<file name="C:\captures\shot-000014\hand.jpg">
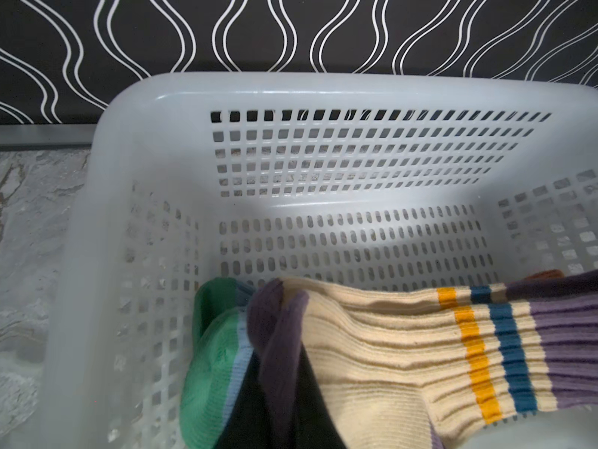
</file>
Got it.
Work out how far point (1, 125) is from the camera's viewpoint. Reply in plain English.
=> Its depth is about 20.5 centimeters.
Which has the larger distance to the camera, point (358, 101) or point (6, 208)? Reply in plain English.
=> Point (6, 208), by depth.
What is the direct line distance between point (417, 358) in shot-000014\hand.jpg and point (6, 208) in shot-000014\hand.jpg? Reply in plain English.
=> That's roughly 30.0 centimeters.
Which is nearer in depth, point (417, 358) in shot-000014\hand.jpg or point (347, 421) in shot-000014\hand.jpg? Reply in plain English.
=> Point (347, 421) in shot-000014\hand.jpg, it seems.
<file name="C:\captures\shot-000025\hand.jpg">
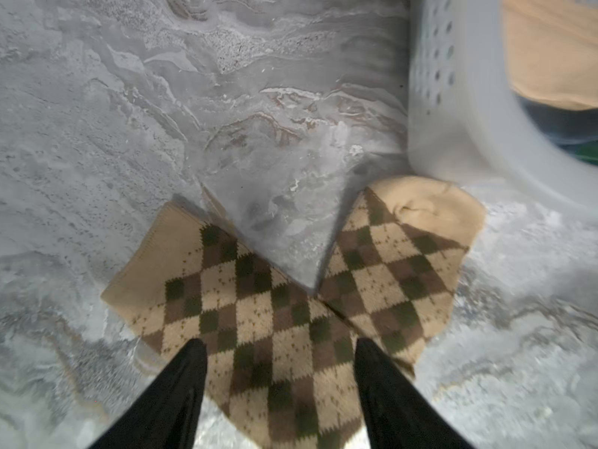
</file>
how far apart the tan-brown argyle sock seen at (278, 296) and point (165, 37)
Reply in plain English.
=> Just about 18.4 centimeters.
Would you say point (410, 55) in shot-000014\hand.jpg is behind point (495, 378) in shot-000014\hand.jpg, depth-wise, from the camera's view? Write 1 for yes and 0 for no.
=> 1
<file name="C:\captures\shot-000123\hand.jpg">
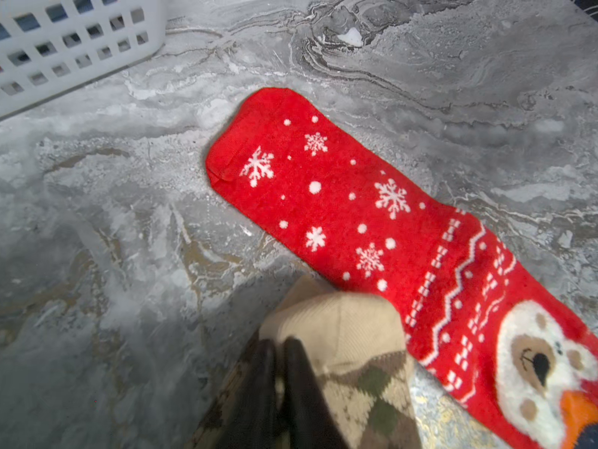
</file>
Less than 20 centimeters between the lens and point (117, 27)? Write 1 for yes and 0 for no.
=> 1
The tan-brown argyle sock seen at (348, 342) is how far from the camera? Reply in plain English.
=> 10.1 centimeters from the camera.
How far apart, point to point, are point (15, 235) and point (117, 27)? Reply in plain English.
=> Close to 10.6 centimeters.
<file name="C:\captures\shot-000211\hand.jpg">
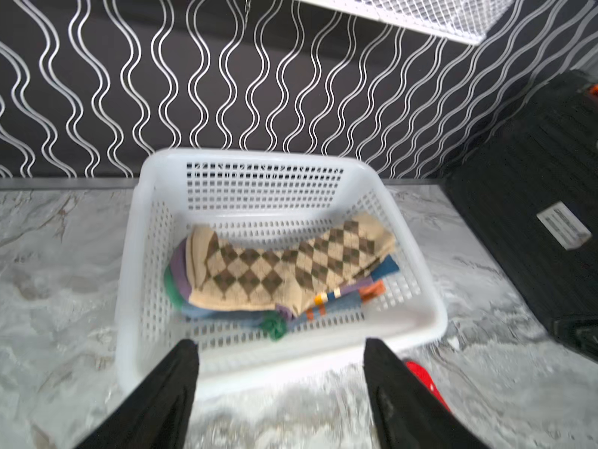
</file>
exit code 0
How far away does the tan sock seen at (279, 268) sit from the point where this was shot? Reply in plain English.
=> I'd estimate 33.2 centimeters.
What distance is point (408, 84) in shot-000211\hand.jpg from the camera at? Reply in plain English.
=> Estimated at 43.8 centimeters.
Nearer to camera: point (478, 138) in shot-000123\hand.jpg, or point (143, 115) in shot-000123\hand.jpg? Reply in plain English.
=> Going with point (143, 115) in shot-000123\hand.jpg.
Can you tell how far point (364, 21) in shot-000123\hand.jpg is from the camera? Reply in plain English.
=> Approximately 19.8 centimeters.
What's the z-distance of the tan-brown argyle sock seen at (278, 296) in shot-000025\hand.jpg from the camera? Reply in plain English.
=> I'd say 15.6 centimeters.
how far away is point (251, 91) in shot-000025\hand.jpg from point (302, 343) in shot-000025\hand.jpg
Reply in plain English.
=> 15.6 centimeters or so.
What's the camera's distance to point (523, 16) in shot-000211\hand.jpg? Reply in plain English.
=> It's roughly 40.3 centimeters from the lens.
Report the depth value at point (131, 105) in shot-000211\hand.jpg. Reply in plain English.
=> Estimated at 32.3 centimeters.
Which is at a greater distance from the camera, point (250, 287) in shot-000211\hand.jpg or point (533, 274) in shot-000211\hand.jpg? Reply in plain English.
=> Point (533, 274) in shot-000211\hand.jpg is more distant.
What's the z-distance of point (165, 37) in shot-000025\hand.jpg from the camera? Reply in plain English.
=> Roughly 16.6 centimeters from the viewpoint.
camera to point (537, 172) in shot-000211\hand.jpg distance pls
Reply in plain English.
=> Depth: 46.4 centimeters.
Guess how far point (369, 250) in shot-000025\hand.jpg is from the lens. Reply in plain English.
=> That's 16.4 centimeters.
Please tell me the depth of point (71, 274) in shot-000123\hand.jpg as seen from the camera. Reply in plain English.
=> The depth is 10.4 centimeters.
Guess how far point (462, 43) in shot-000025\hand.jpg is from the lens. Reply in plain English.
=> About 6.9 centimeters from the camera.
